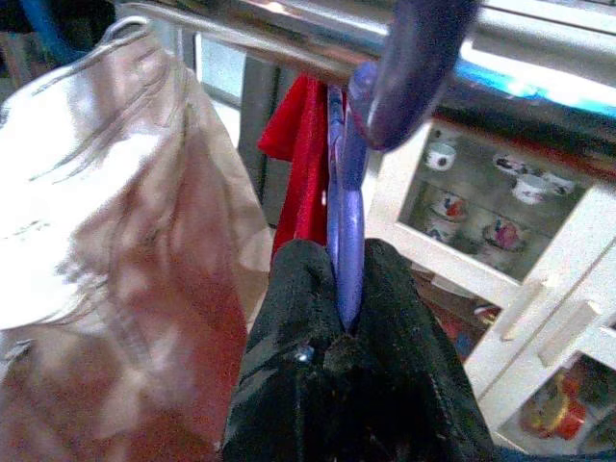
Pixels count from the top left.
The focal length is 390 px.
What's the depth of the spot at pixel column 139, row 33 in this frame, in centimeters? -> 19.6
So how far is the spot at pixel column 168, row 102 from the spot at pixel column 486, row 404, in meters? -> 0.823
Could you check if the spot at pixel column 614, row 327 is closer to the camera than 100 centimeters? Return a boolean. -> true
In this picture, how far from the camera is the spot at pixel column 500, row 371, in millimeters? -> 714
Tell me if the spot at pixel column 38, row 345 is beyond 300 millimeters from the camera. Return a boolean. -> false
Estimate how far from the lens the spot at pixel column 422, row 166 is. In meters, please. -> 0.680
